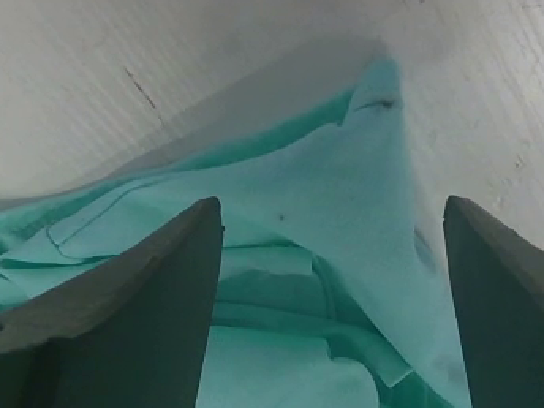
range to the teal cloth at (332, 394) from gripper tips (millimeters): 82
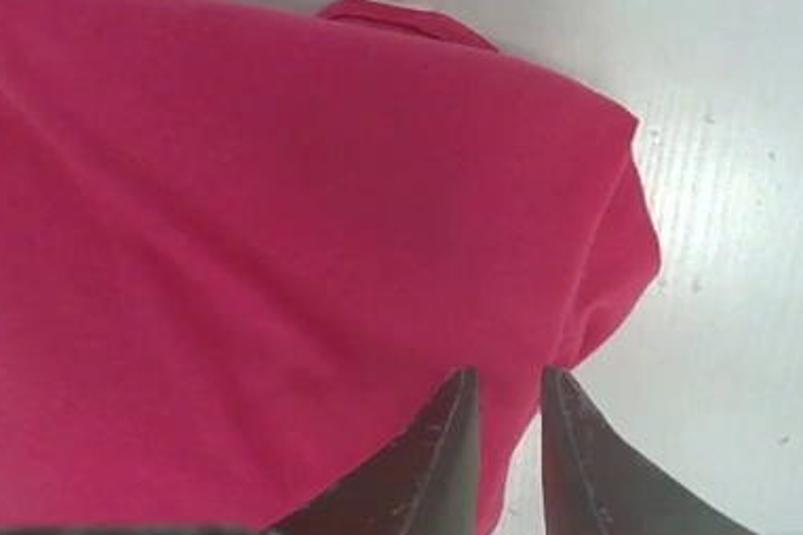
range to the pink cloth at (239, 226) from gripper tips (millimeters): 96
